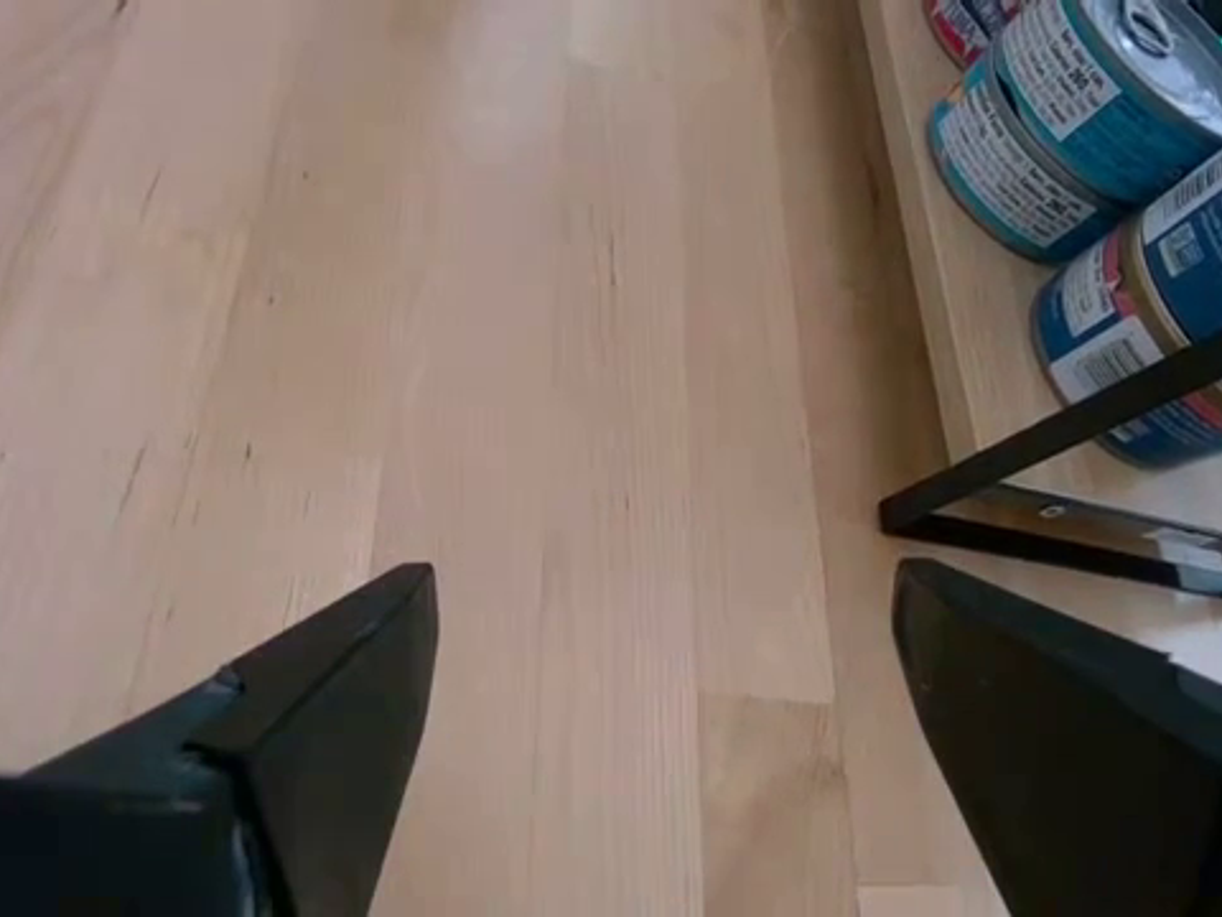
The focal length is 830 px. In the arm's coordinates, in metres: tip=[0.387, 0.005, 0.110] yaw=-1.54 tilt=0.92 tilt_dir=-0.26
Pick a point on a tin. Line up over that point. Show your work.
Tin: pixel (1134, 90)
Going straight down, the gripper lands at: (464, 742)
Gap right in the image ≈ 0.161 m
Gap up in the image ≈ 0.177 m
Image right, in the arm's axes = (cos(yaw), sin(yaw)) = (cos(-1.54), sin(-1.54)) = (0.031, -1.000)
Image up, in the arm's axes = (-sin(yaw), cos(yaw)) = (1.000, 0.031)
Move = gap right × image right + gap up × image up = 0.161 × (0.031, -1.000) + 0.177 × (1.000, 0.031) = (0.182, -0.156) m
New position = tip + move = (0.387, 0.005) + (0.182, -0.156) = (0.569, -0.151) m
Distance to move = √(0.182² + (-0.156)²) = 0.240 m
Lined up before the move (within 0.02 m)? 0.240 ≥ 0.02, so no
